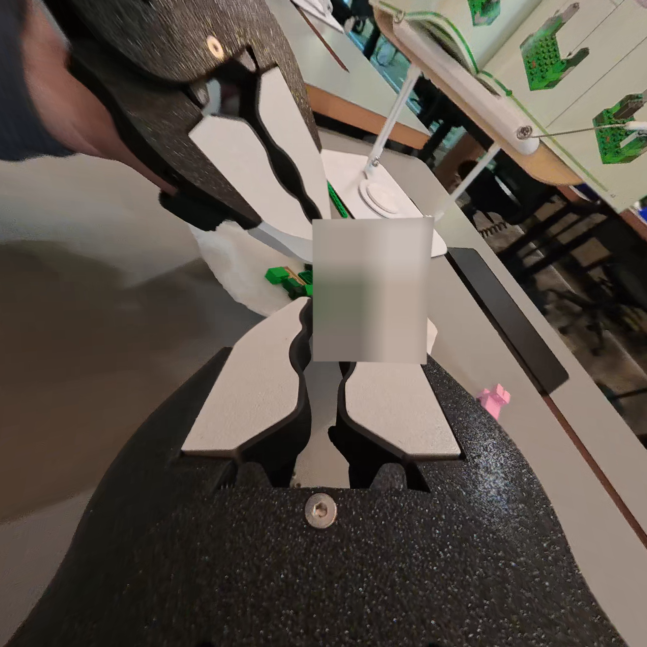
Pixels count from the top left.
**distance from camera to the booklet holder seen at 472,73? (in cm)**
27.8 cm

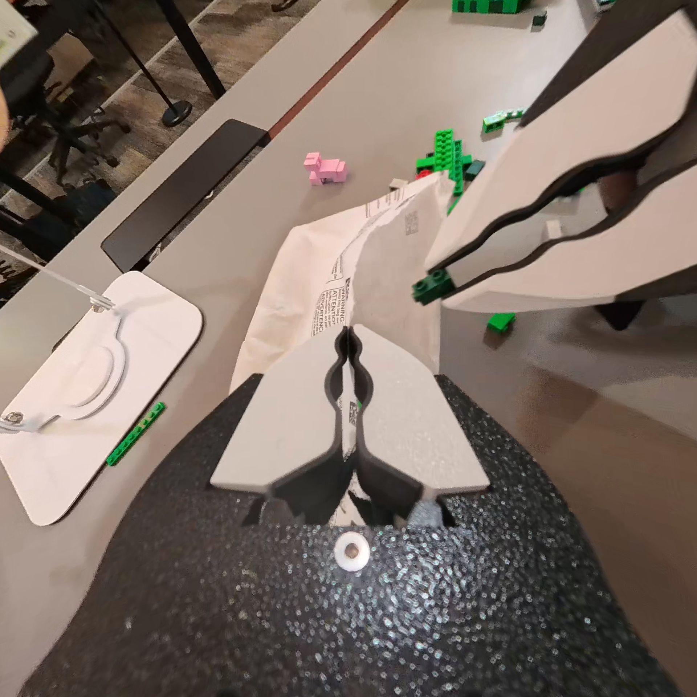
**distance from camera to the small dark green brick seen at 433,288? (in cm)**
12.6 cm

